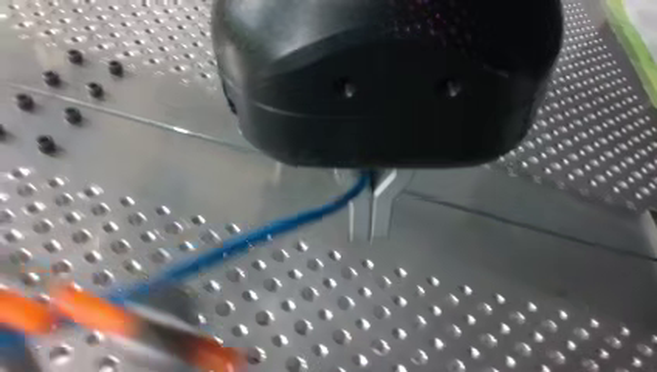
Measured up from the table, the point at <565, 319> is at 0.000 meters.
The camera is 0.216 meters above the table.
